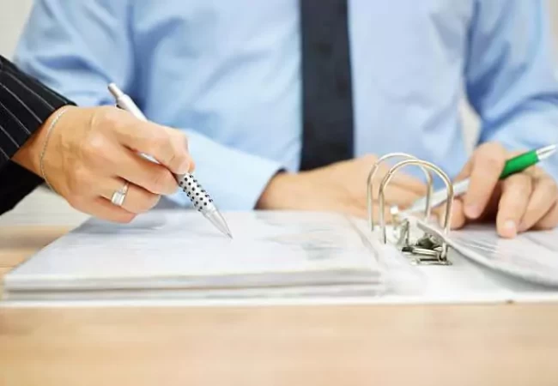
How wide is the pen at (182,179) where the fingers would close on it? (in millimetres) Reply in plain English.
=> Maybe 10 mm.
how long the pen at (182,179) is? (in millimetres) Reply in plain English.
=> 129 mm end to end.
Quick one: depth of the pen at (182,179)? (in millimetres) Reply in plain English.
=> I'd say 791 mm.
